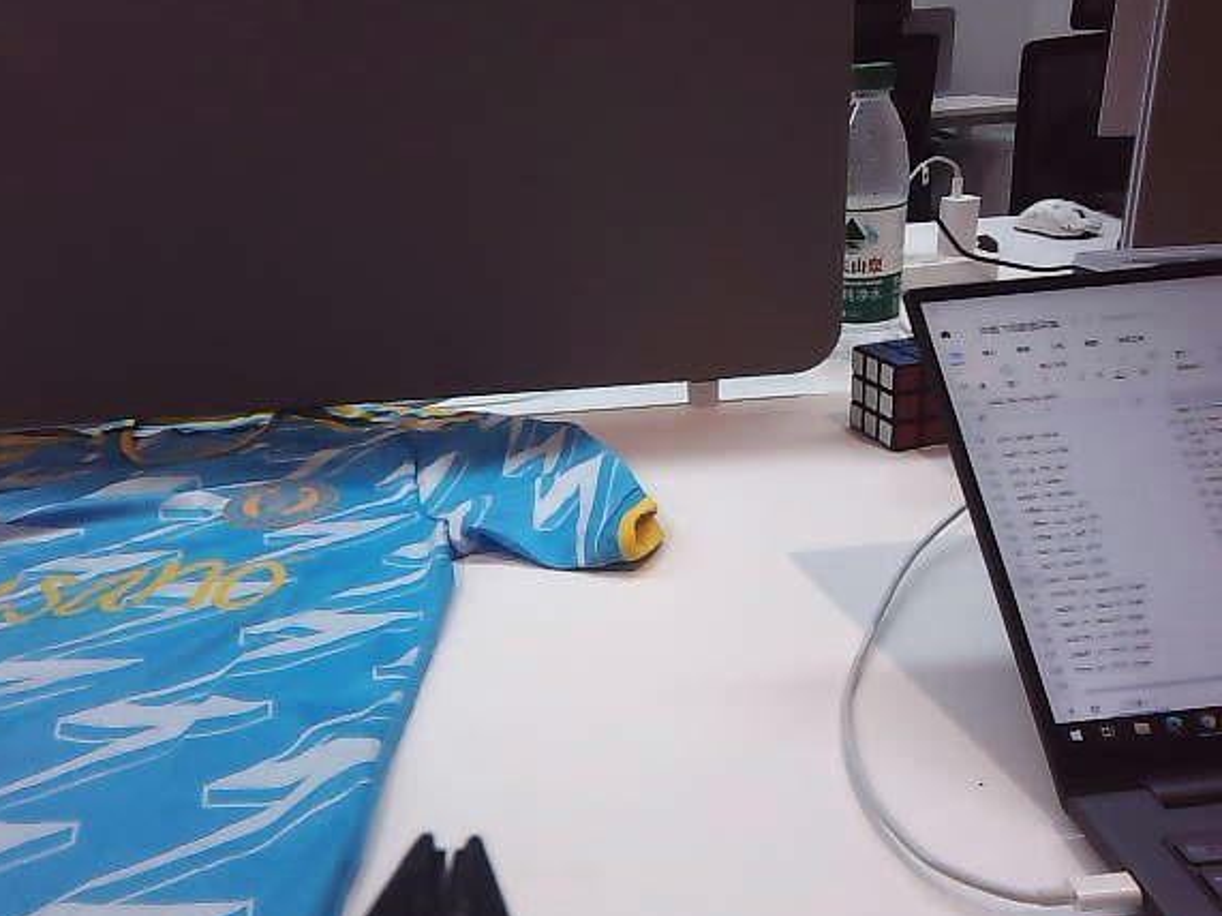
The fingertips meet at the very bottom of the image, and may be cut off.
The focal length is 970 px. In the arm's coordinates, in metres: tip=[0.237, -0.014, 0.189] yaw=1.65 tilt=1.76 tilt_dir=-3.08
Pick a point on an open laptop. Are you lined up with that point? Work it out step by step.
Open laptop: at (1105, 523)
Going straight down, the gripper lands: below the picture
Offset right in the picture ~ 0.204 m
Offset up in the picture ~ 0.264 m
Picture right, in the arm's axes = (cos(yaw), sin(yaw)) = (cos(1.65), sin(1.65)) = (-0.079, 0.997)
Picture up, in the arm's axes = (-sin(yaw), cos(yaw)) = (-0.997, -0.079)
Move = offset right * picture right + offset up * picture up = 0.204 * (-0.079, 0.997) + 0.264 * (-0.997, -0.079) = (-0.279, 0.183) m
Target = tip + move = (0.237, -0.014) + (-0.279, 0.183) = (-0.042, 0.169) m
Length of the move = sqrt((-0.279)**2 + 0.183**2) = 0.334 m
Lined up (within 0.02 m)? 0.334 >= 0.02, so no
